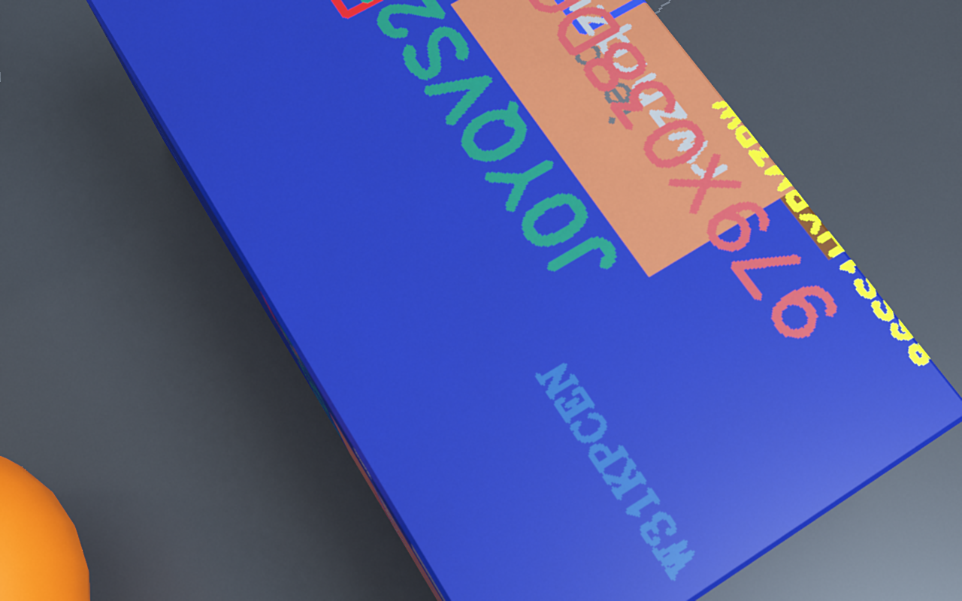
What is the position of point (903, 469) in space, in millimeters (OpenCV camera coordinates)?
(94, 37, 251)

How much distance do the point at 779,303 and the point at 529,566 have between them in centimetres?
6.3

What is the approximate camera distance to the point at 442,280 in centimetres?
20.0

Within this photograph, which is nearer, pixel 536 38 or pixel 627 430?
pixel 627 430

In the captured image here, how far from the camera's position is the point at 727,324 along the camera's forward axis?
197mm

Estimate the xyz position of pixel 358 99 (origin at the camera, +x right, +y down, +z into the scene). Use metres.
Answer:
(-0.023, -0.038, 0.212)

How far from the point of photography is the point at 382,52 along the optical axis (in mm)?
216

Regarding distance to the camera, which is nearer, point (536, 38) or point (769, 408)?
point (769, 408)

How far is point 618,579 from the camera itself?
0.182m

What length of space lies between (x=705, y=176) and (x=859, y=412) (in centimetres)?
5.0

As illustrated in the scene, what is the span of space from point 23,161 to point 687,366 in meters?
0.175

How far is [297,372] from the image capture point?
25.8 cm

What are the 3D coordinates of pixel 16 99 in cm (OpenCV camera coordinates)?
(-11.6, -5.0, 28.3)

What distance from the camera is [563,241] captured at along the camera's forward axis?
0.664ft

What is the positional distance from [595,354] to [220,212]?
2.83 inches

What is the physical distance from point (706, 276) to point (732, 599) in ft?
0.264

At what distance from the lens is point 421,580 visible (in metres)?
0.243

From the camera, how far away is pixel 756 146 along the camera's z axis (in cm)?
20.9

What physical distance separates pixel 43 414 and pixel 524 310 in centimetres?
12.3

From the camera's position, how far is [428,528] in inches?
7.28
